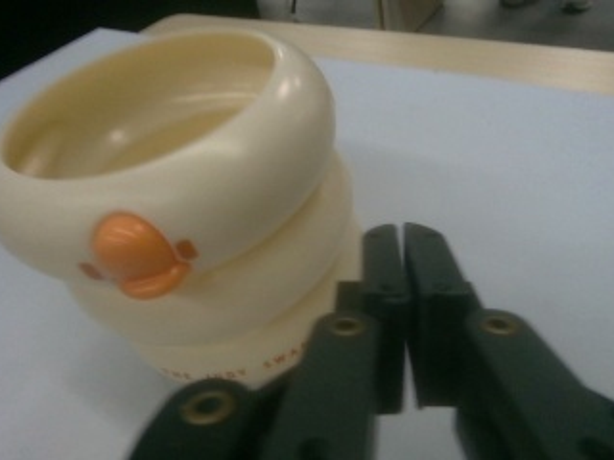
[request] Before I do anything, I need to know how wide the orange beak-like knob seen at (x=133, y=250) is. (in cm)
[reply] 2 cm.
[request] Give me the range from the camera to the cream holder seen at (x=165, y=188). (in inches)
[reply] 4 in.
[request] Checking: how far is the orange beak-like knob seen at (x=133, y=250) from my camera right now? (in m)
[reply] 0.09 m.
